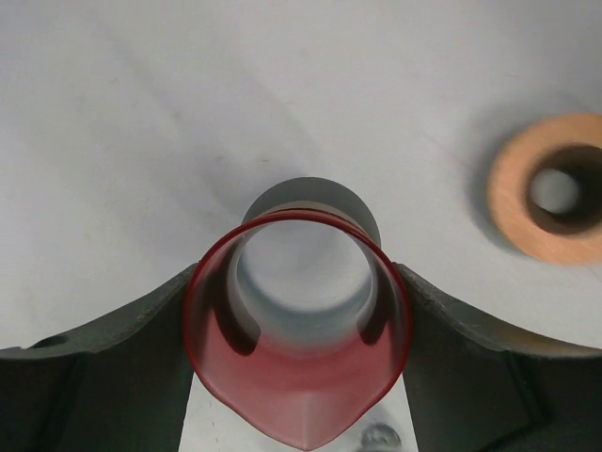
**How far are point 273,413 and point 273,157 from each other? [centimetres] Number only.**
20.2

**Estimate the camera's range to point 94,376. [centimetres] Number only.**
6.6

**Let me know the depth of point 66,324. [centimetres] Number only.**
33.7

**What is the depth value of point 273,157? [centimetres] Number only.**
29.1

**Of the two, point 130,403 and point 167,79, which one is farther back?**
point 167,79

